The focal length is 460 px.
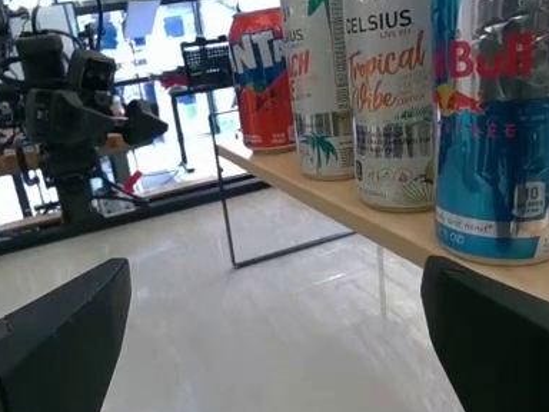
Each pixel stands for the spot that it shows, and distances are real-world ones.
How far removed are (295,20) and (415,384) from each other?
278 millimetres

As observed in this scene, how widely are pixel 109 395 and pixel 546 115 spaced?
14.73 inches

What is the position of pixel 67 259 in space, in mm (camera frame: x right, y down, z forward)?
(-309, 80, 675)

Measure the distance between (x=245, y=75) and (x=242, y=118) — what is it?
4.1cm

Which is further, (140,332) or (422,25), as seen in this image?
(140,332)

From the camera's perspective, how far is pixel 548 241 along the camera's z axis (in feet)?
0.61

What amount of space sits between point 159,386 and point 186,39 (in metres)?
3.81

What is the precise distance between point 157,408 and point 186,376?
0.127 feet

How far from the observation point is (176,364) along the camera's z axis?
41.6cm

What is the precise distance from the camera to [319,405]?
0.35 meters

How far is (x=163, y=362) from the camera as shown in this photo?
42.0 cm

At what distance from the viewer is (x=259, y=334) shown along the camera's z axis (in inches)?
17.44

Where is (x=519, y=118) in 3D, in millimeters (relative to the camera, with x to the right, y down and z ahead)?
(85, -31, 169)

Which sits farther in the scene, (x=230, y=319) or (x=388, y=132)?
(x=230, y=319)

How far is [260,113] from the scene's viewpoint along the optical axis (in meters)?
0.42

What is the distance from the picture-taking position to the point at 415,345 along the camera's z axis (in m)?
0.40

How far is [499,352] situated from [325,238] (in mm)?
541

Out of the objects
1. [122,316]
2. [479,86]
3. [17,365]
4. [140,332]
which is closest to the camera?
[17,365]

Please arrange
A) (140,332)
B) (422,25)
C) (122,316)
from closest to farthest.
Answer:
(122,316) → (422,25) → (140,332)

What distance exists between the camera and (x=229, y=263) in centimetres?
58.8

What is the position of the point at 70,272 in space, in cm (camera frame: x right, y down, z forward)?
(-28.4, 9.2, 63.0)

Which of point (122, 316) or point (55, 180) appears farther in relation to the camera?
point (55, 180)

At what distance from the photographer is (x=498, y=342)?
0.08m
